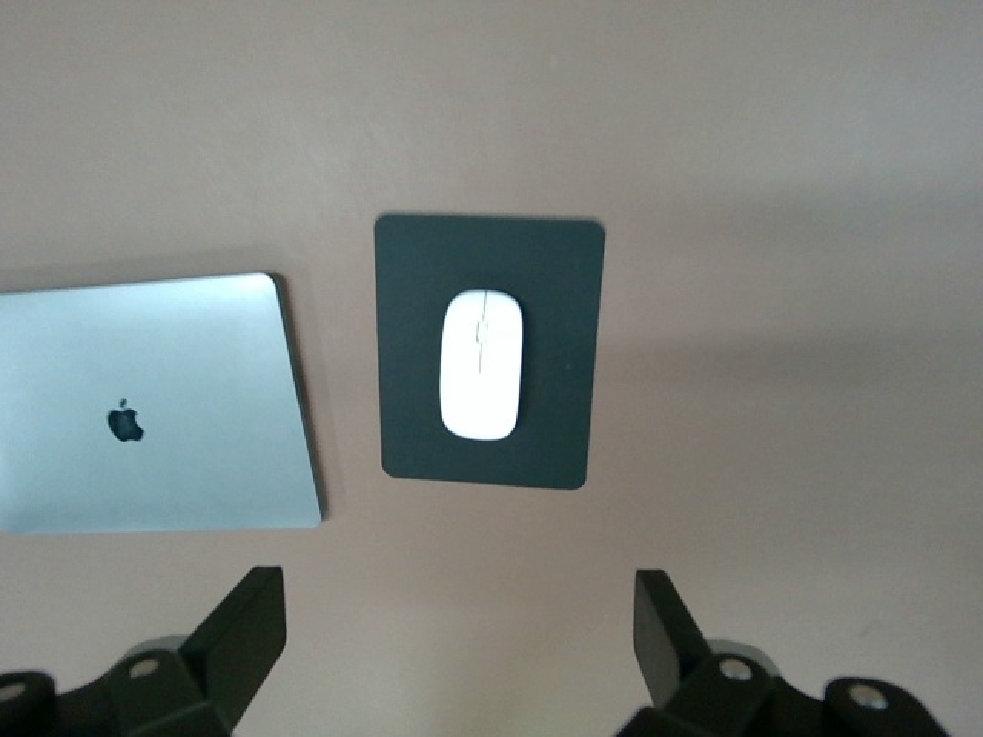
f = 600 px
A grasp on the white mouse requires a jaw opening of about 0.06 m.
The longest side of the white mouse is approximately 0.11 m.
The distance between the lens and the white mouse is 0.42 m.
